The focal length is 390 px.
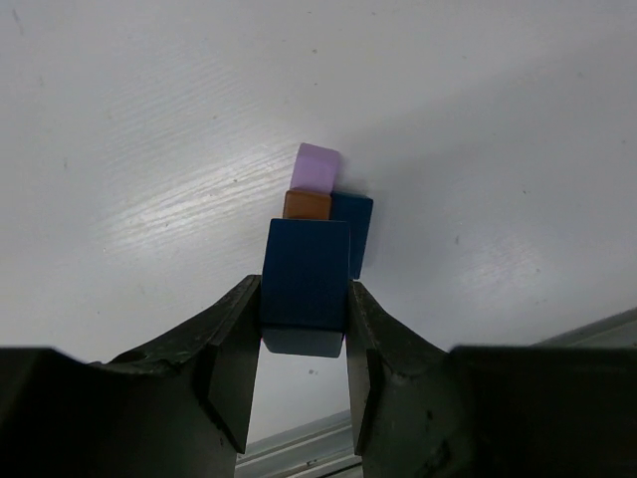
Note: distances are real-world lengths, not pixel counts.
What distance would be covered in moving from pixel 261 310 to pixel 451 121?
0.23 meters

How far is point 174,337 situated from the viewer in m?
0.09

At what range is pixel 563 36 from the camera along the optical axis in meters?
0.28

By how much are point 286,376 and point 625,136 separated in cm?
32.9

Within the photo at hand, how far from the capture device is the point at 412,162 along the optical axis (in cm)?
29.8

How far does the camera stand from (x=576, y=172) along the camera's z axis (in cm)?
30.2

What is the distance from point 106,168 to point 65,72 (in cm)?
7.3

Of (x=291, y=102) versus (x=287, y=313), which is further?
(x=291, y=102)

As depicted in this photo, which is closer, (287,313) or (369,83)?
(287,313)

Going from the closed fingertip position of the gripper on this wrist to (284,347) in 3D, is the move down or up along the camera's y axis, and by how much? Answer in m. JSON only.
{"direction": "down", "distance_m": 0.022}

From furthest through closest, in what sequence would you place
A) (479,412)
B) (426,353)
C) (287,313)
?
(287,313) > (426,353) > (479,412)

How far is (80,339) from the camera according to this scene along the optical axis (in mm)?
319

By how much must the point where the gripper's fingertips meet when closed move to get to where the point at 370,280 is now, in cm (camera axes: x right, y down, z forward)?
(4.8, 1.4, 16.5)

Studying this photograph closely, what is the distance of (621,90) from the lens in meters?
0.29

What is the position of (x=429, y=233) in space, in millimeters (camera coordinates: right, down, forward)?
(87, -7, 309)

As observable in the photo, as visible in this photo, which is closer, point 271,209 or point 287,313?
point 287,313

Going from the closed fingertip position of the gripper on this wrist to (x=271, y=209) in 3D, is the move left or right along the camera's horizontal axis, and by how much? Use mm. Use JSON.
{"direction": "left", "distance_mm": 31}

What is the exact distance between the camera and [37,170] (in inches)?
11.57

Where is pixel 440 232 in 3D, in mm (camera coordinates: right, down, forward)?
(96, -8, 309)

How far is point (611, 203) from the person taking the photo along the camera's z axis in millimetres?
307

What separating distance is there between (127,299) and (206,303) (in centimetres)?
6.3

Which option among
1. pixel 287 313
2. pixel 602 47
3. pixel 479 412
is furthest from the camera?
pixel 602 47

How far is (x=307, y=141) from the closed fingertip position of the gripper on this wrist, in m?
0.17

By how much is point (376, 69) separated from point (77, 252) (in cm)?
27.0

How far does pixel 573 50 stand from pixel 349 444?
1.199ft

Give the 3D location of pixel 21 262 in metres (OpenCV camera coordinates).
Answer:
(-0.236, 0.016, 0.306)

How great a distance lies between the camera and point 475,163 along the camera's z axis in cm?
29.9
